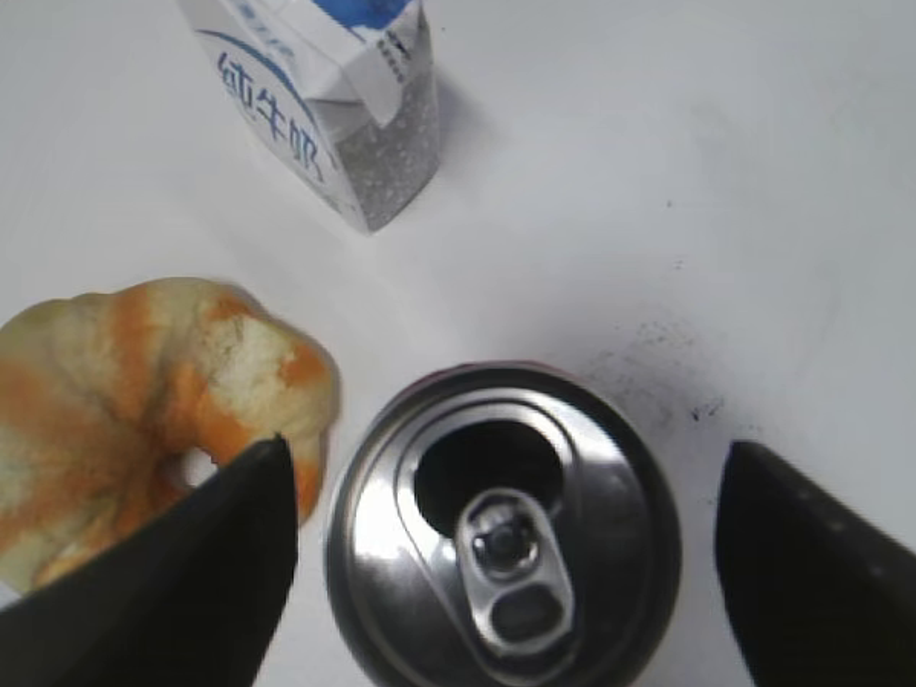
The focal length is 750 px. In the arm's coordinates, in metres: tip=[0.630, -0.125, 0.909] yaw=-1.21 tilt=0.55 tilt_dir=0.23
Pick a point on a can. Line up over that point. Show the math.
Can: at (503, 543)
Where the gripper would land: (507, 503)
Error right in the image ≈ -0.002 m
Error up in the image ≈ -0.005 m
Image right, in the arm's axes = (cos(yaw), sin(yaw)) = (cos(-1.21), sin(-1.21)) = (0.353, -0.936)
Image up, in the arm's axes = (-sin(yaw), cos(yaw)) = (0.936, 0.353)
Move = error right * image right + error up * image up = -0.002 * (0.353, -0.936) + (-0.005) * (0.936, 0.353) = (-0.005, 0.000) m
Goal = tip + move = (0.630, -0.125) + (-0.005, 0.000) = (0.625, -0.125) m
Distance to move = sqrt((-0.005)^2 + 0.000^2) = 0.005 m
Lined up to begin with (within 0.02 m)? 0.005 < 0.02, so yes
